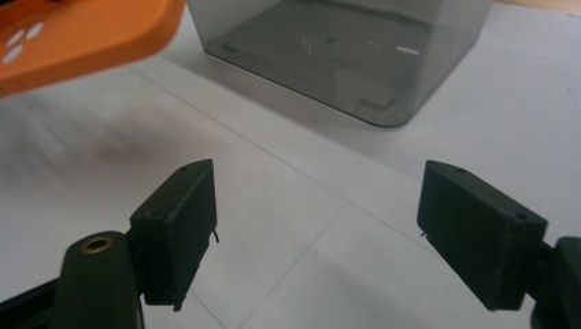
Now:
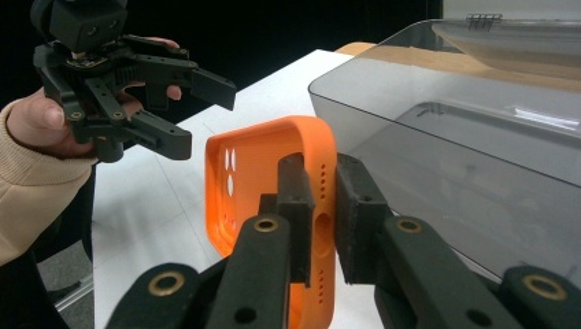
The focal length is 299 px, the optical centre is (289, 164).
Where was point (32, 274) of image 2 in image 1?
out of view
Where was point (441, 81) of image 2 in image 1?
out of view
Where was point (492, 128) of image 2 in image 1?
[352, 13]
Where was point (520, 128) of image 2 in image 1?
[373, 12]
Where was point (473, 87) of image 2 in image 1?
out of view
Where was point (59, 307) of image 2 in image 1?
out of view
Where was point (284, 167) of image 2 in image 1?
moved
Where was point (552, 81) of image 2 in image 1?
out of view
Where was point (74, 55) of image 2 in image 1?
out of view
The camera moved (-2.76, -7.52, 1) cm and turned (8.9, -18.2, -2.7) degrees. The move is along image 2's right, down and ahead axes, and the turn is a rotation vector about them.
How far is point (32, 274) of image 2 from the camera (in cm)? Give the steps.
Match in image 1: out of view, so can't triangulate
Depth by eye ≈ 40.9 cm
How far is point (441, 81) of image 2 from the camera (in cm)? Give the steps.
Match in image 1: out of view, so can't triangulate
Depth by eye ≈ 37.3 cm
